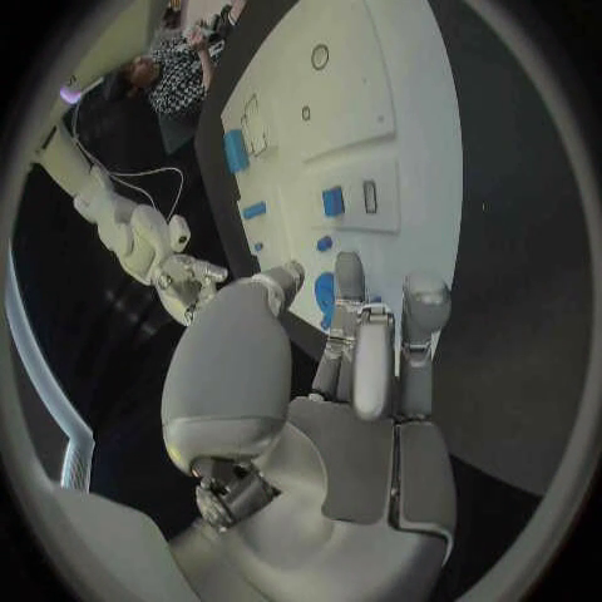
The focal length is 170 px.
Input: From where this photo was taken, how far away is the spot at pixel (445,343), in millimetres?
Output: It's about 139 millimetres away.
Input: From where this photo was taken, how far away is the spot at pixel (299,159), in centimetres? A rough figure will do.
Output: 18 centimetres, roughly.
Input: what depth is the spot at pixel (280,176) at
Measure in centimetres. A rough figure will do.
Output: Its depth is about 21 centimetres.
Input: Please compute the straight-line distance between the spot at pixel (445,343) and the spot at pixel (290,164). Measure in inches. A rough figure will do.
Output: approx 10 inches
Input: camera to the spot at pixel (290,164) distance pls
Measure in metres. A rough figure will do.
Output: Looks like 0.19 metres.
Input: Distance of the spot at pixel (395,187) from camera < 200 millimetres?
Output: yes
